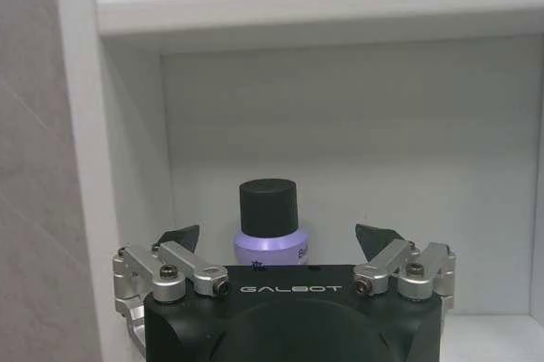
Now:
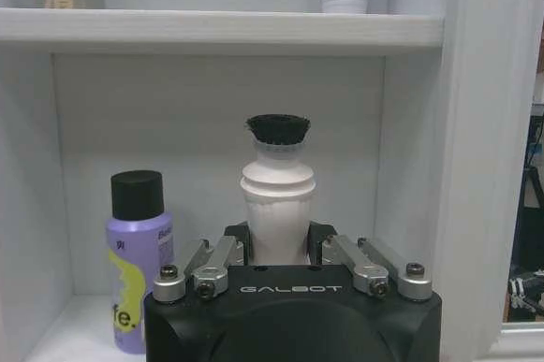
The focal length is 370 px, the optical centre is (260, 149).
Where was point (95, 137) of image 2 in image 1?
[205, 144]
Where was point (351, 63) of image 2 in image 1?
[501, 46]
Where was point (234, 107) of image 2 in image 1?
[359, 105]
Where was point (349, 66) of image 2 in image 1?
[499, 50]
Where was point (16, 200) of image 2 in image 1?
[137, 214]
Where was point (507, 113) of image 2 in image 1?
out of view
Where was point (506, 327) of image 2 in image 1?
out of view
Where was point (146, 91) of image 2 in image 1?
[260, 91]
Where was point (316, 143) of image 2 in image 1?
[458, 144]
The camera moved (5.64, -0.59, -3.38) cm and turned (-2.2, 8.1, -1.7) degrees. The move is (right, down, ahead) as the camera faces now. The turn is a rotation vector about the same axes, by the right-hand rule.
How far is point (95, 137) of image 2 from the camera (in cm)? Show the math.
Same point in image 1: (205, 144)
Lens distortion: small
Without the rotation = (205, 144) rotated by (2.2, -8.1, 1.7) degrees = (150, 127)
Disparity in x = 150 - 95 = 55 px
Pixels from centre = 150 - 260 = -110 px
Depth = (focal length * move right - pixels from centre * move ahead) / disparity = (370 * 5.64 - (-110) * (-3.38)) / 55 = (2086.8 - 371.8) / 55 = 1715 / 55 = 31.2 cm
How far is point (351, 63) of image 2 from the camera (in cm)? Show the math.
Same point in image 1: (501, 46)
Lens distortion: small
Without the rotation = (501, 46) rotated by (2.2, -8.1, 1.7) degrees = (437, 45)
Disparity in x = 437 - 351 = 86 px
Pixels from centre = 437 - 260 = 177 px
Depth = (focal length * move right - pixels from centre * move ahead) / disparity = (370 * 5.64 - 177 * (-3.38)) / 86 = (2086.8 - (-598.26)) / 86 = 2685.06 / 86 = 31.2 cm
